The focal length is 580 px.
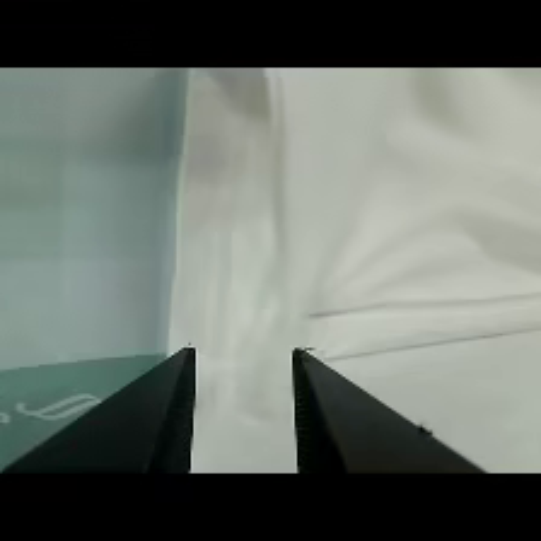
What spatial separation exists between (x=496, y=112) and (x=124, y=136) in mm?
153

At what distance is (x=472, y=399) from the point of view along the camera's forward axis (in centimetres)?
31.1

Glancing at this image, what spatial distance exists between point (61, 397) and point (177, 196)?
8.6cm

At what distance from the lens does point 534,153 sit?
0.840ft

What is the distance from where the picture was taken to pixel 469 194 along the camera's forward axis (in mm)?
252

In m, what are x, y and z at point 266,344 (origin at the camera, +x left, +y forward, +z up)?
(-0.006, 0.244, -0.027)

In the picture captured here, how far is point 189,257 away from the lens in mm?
214

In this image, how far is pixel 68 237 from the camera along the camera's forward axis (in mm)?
194

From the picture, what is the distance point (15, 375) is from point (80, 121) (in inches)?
3.61

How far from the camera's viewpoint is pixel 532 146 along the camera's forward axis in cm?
25.4

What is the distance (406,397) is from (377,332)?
0.05 meters

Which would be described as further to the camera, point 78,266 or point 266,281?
point 266,281

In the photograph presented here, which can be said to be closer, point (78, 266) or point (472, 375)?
point (78, 266)

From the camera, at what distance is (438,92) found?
8.85 inches

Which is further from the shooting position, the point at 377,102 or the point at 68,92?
the point at 377,102

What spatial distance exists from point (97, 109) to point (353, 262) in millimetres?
119

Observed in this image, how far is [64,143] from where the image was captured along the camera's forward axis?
0.18 metres

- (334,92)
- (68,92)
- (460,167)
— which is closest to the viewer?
(68,92)

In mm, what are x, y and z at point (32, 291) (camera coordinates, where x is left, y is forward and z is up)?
(74, 197, -4)

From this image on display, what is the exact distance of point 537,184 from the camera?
26.5cm

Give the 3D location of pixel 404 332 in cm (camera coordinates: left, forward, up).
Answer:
(-7.2, 27.2, -2.5)

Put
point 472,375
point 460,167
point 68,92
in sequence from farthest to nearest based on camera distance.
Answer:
point 472,375 > point 460,167 > point 68,92

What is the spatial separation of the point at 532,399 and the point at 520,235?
11.1 cm
